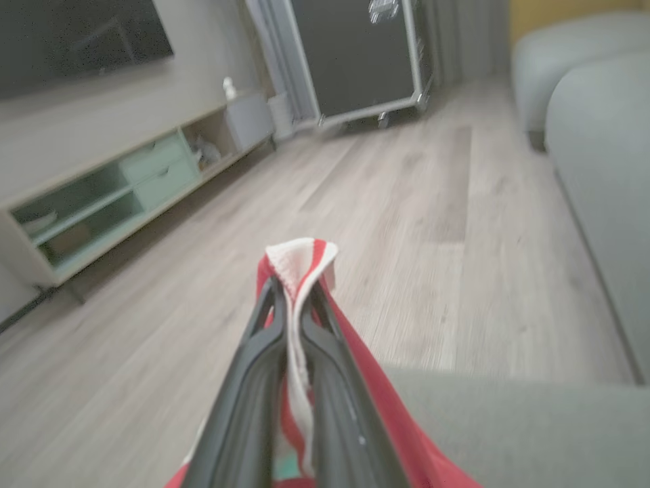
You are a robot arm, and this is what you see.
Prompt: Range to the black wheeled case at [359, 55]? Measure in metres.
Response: Approximately 2.134m.

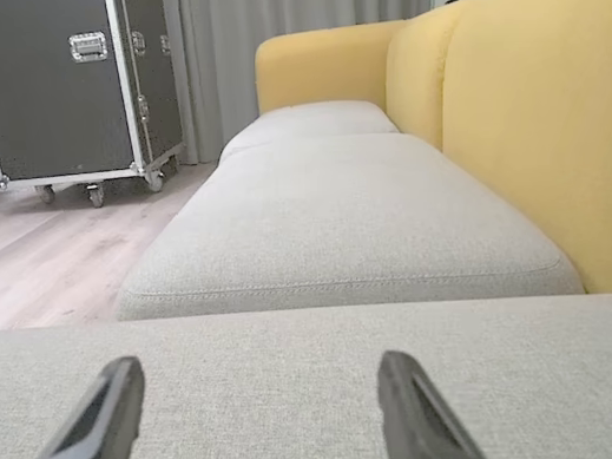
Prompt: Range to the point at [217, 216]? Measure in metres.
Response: Approximately 0.854m.

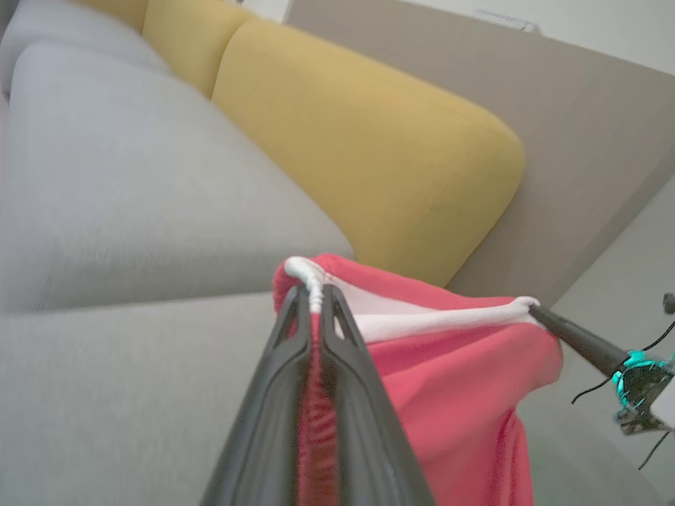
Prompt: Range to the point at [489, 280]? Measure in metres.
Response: Approximately 0.894m.

